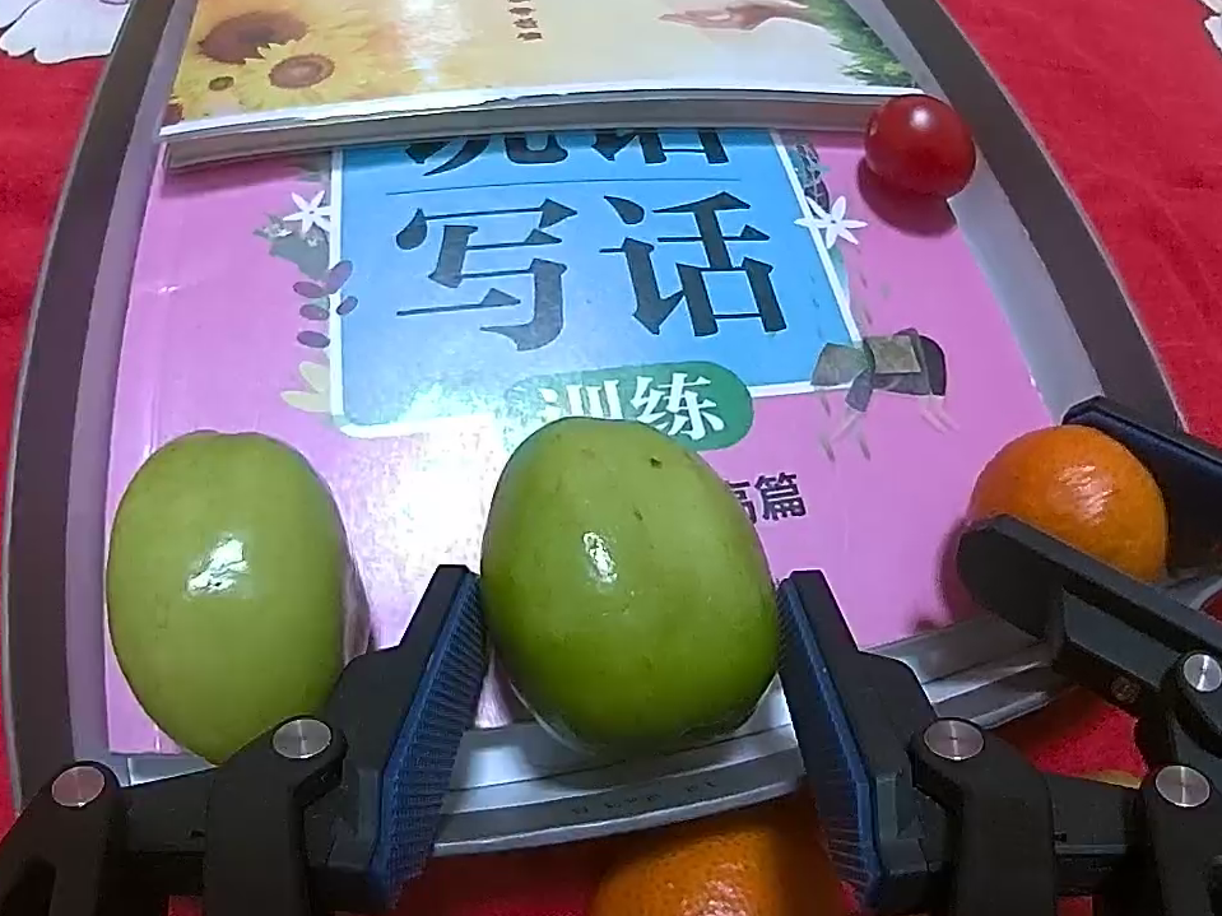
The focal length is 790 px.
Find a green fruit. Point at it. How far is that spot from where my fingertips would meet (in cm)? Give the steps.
Where the fingertips would meet: at (639, 591), depth ≈ 13.1 cm
Green fruit: at (630, 591), depth ≈ 9.9 cm
Forward = object depth − fingertip depth = 9.9 − 13.1 = -3.2 cm
Right of the fingertips ≈ -0.1 cm
Down from the fingertips ≈ -0.8 cm
Distance = √(forward² + right² + down²) = √((-3.2)² + (-0.1)² + (-0.8)²) = 3.3 cm
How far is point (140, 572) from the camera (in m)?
0.09
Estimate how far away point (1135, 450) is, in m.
0.14
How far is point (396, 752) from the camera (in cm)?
7.6
